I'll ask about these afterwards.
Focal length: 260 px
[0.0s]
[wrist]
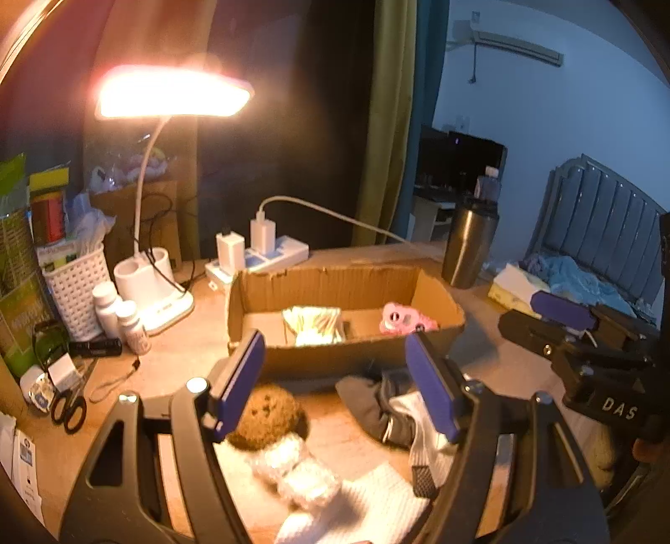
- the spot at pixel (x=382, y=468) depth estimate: 17.4 cm
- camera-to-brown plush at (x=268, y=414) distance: 18.8 cm
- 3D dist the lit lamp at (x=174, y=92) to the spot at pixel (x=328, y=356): 27.0 cm
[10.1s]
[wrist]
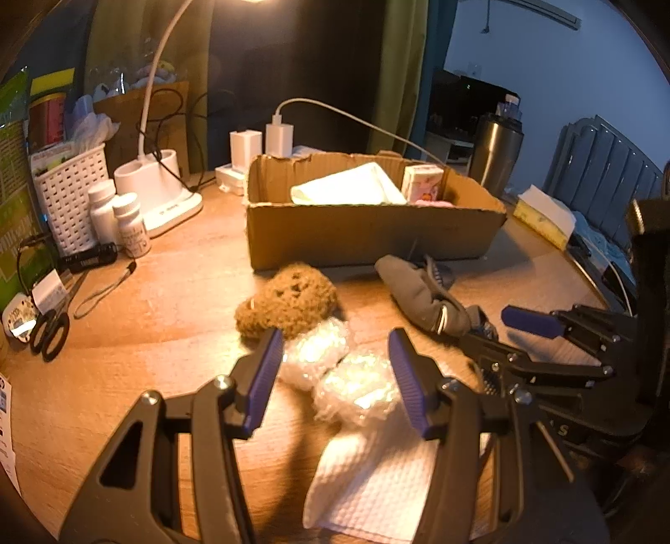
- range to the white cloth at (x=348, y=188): 25.8 cm
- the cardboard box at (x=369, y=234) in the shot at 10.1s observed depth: 20.7 cm
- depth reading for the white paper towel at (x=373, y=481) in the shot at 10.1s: 10.1 cm
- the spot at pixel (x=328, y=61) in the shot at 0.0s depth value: 70.3 cm
